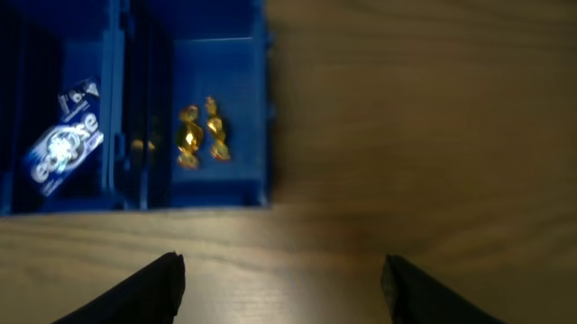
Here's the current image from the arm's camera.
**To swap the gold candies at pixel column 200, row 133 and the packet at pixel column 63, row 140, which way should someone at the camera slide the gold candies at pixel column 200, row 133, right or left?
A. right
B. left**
B. left

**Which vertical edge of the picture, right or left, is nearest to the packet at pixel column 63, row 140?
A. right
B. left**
B. left

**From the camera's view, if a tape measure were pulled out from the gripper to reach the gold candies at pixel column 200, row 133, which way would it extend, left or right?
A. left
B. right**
A. left

